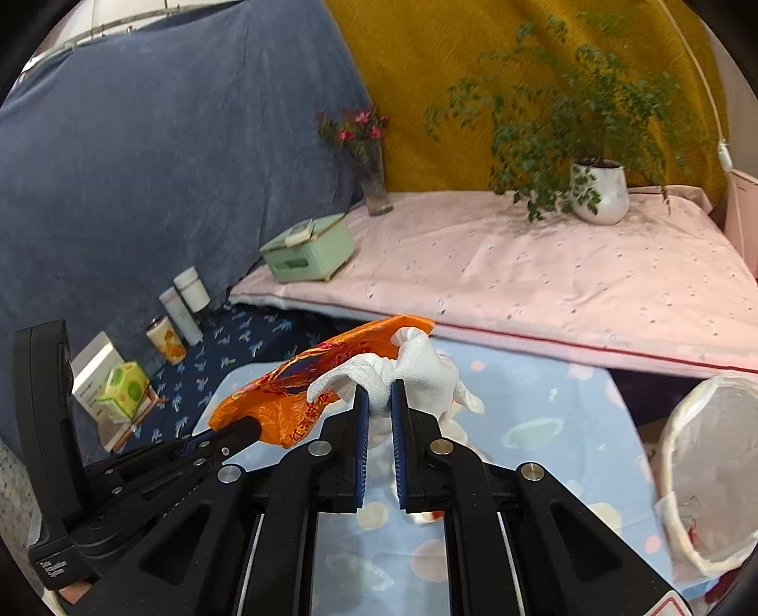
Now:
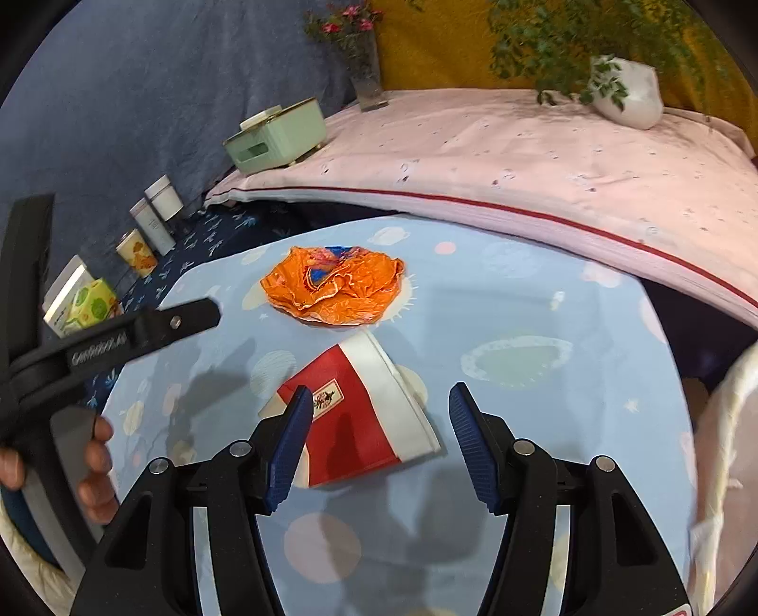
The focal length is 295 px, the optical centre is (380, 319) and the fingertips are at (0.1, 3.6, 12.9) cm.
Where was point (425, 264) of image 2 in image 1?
[466, 379]
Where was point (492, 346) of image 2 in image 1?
[517, 428]
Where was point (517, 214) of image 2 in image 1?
[525, 339]
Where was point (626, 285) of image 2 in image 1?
[596, 376]
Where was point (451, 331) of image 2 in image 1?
[491, 423]
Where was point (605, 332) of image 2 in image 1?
[584, 409]
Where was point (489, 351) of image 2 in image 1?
[515, 432]
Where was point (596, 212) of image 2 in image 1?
[576, 331]
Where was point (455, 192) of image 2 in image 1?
[482, 324]
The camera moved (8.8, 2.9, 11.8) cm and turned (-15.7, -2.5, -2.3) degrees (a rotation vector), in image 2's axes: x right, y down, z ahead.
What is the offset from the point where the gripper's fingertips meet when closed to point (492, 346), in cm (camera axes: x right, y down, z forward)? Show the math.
Match in image 1: (517, 428)
Lens distortion: too large to triangulate
Depth by eye: about 18.2 cm
Right of the camera: about 7.3 cm
Down from the camera: about 1.8 cm
From the fingertips = (right, down, depth) - fingertips = (7.3, 1.8, 18.2) - (0.1, 3.6, 12.9) = (7.2, -1.8, 5.3) cm
Would closing now pinch that exact spot? no
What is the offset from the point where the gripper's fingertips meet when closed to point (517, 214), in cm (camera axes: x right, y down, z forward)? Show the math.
Match in image 1: (525, 339)
Lens distortion: too large to triangulate
Depth by eye: about 22.2 cm
Right of the camera: about 11.7 cm
Down from the camera: about -9.0 cm
From the fingertips = (right, down, depth) - fingertips = (11.7, -9.0, 22.2) - (0.1, 3.6, 12.9) = (11.6, -12.6, 9.3) cm
Would closing now pinch that exact spot? no
